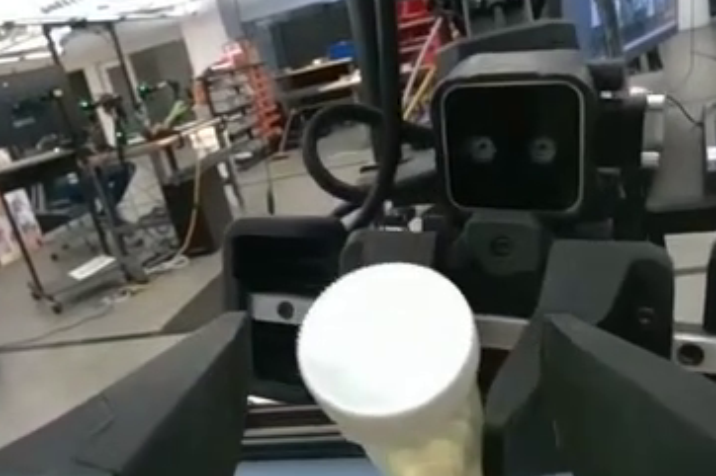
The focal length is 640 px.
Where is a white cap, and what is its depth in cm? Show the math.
Location: (388, 342)
Edges: (323, 405), (462, 294)
Size in pixels = √((462 - 323)² + (405 - 294)²) = 178 px
Real size ≈ 2.9 cm
Distance = focal length × real size / size in pixels = 640 × 2.9 / 178 = 10.4 cm
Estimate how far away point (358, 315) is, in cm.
10.9
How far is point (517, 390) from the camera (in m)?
0.122
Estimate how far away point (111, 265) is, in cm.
393.6
